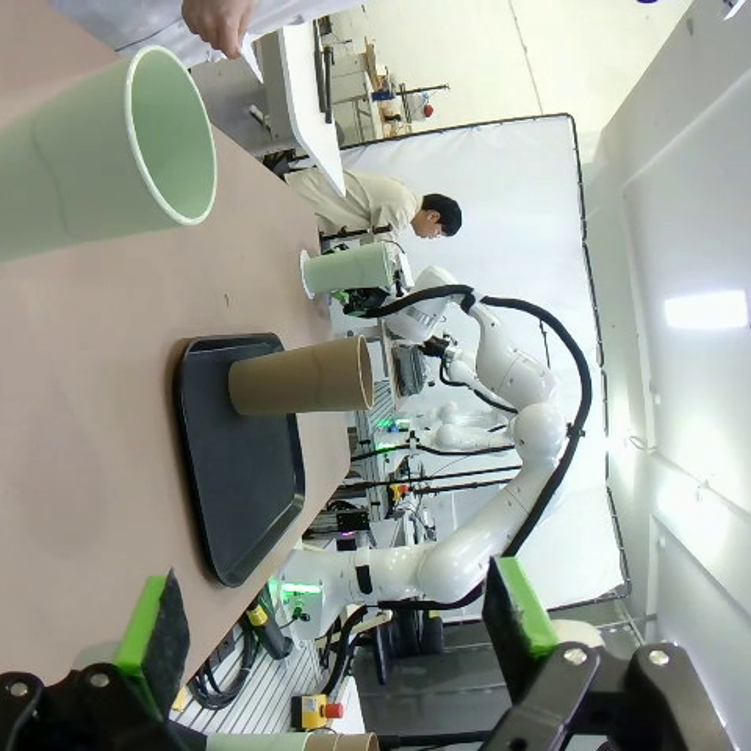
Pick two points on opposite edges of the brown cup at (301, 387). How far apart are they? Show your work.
True span ~ 6.9 cm
Edges: (297, 349), (304, 411)
Span in pixels = sqrt((304 - 297)**2 + (411 - 349)**2) = 62 px
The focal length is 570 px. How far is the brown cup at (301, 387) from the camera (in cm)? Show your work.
Distance = focal length * true span / span in pixels = 570 * 6.9 / 62 = 63.4 cm
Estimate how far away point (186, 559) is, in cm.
49.9
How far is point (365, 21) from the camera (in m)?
3.667
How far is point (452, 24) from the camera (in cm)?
356.6
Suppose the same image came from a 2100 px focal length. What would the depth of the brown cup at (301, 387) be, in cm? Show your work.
Distance = focal length * true span / span in pixels = 2100 * 6.9 / 62 = 233.7 cm
